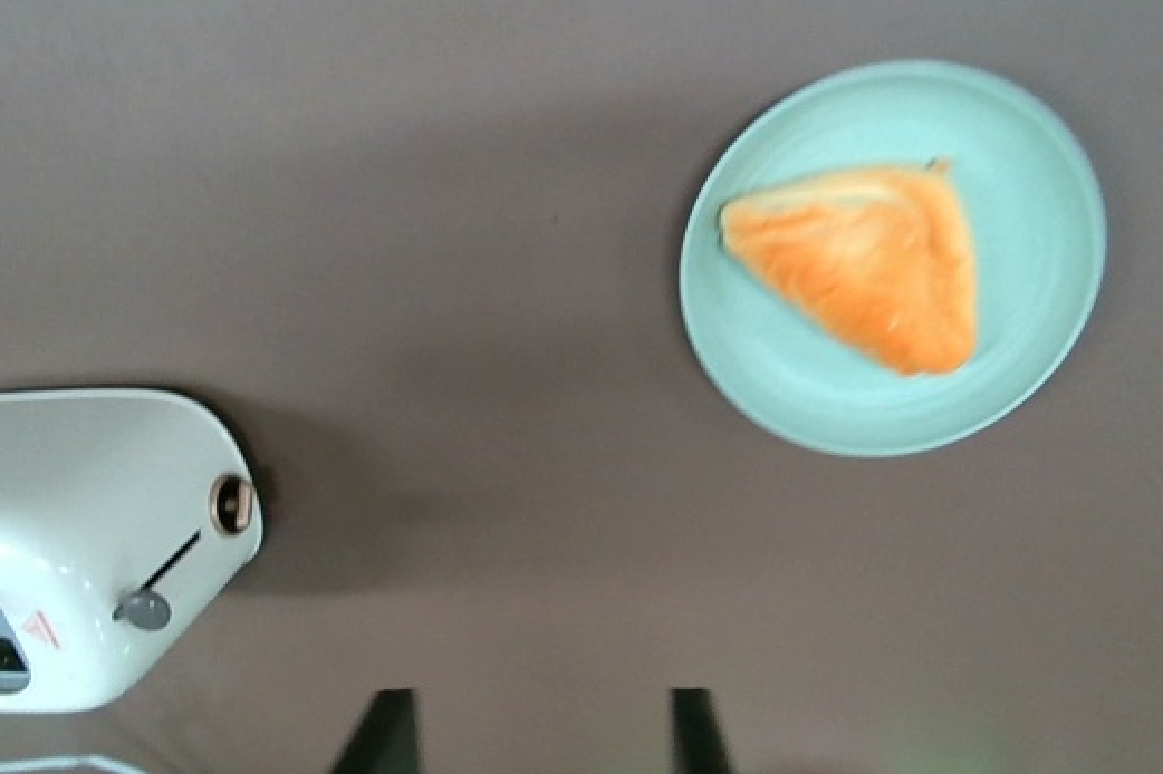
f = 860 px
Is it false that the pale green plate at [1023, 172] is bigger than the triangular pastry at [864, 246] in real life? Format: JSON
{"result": "no"}
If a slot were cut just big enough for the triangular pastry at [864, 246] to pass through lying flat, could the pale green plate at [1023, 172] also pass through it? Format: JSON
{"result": "no"}
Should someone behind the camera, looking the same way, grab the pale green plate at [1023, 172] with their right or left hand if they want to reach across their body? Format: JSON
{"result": "left"}
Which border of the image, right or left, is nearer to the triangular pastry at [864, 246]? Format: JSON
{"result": "right"}
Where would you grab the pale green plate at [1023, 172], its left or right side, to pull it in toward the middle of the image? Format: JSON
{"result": "left"}
